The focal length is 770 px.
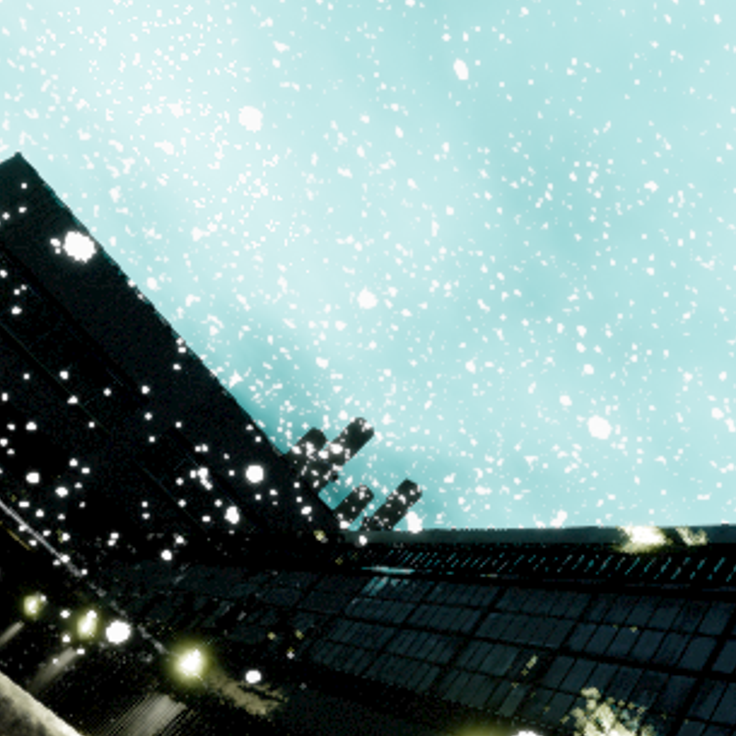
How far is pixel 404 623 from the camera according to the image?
8.03 m

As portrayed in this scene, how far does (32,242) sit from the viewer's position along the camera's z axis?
27926 mm

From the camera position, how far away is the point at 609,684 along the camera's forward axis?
5.24 meters

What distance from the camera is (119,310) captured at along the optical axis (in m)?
28.8

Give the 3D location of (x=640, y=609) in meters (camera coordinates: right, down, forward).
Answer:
(2.19, 1.94, 5.73)

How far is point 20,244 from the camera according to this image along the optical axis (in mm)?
27727

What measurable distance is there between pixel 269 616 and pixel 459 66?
716 cm

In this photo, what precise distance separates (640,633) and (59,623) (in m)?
15.2

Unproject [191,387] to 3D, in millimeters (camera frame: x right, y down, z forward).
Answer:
(-5983, 1000, 29202)

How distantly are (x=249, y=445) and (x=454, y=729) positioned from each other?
81.6 ft

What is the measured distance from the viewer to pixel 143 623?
1352 cm

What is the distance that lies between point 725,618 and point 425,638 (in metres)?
3.31

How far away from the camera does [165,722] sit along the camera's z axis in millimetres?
9475

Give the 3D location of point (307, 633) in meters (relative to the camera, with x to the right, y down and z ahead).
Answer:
(-0.74, 3.31, 9.37)

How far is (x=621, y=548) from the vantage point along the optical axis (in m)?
6.27

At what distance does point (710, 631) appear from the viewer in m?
5.03
